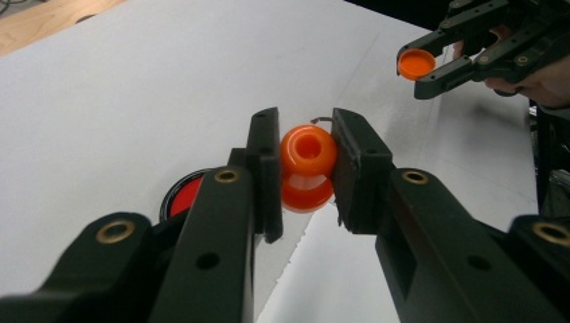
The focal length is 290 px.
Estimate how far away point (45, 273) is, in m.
0.170
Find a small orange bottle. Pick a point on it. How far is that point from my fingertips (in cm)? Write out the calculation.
Where the fingertips would meet: pixel (297, 148), depth ≈ 10.8 cm
Small orange bottle: pixel (307, 143), depth ≈ 10.2 cm
Ahead = object depth - fingertip depth = 10.2 - 10.8 = -0.6 cm
Right of the fingertips ≈ 0.3 cm
Down from the fingertips ≈ -0.2 cm
Straight-line distance = √(ahead² + right² + down²) = √((-0.6)² + 0.3² + (-0.2)²) = 0.7 cm
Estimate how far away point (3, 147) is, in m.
0.216
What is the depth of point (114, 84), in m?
0.272
